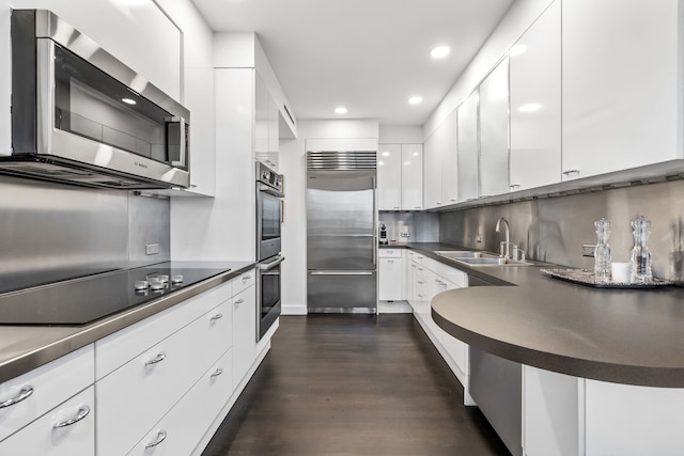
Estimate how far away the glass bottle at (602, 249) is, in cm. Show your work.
Opposite edges: (602, 217), (602, 282)
Actual size ≈ 30.2 cm
Apparent size = 282 - 217 = 65 px
Focal length ≈ 340 px
Depth = focal length · actual size / apparent size = 340 · 30.2 / 65 = 158.0 cm
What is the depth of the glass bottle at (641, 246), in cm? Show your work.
Opposite edges: (640, 216), (642, 283)
Actual size ≈ 28.9 cm
Apparent size = √((642 - 640)² + (283 - 216)²) = 67 px
Depth = focal length · actual size / apparent size = 340 · 28.9 / 67 = 146.7 cm
